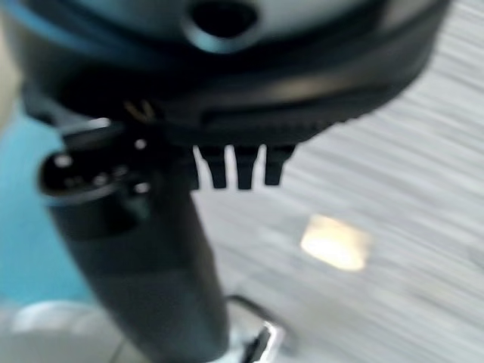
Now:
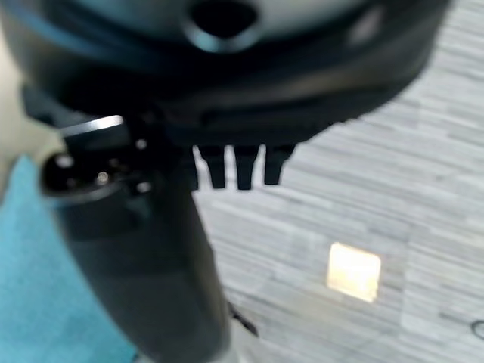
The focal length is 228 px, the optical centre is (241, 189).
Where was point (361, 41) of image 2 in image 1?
on the gripper
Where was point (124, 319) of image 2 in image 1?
on the gripper
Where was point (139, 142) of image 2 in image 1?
on the gripper
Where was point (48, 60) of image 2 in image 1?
on the gripper
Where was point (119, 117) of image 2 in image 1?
on the gripper
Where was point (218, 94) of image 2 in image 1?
on the gripper
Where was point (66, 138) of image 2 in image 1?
on the gripper
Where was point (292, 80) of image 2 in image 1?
on the gripper
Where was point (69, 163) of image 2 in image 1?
on the gripper
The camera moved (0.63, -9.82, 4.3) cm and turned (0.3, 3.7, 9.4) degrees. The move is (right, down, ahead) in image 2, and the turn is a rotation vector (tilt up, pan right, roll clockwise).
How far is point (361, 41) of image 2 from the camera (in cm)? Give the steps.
Match in image 1: it moves with the camera, so can't triangulate
Estimated depth ≈ 4.2 cm
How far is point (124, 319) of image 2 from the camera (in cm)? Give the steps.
Match in image 1: it moves with the camera, so can't triangulate
Estimated depth ≈ 8.4 cm
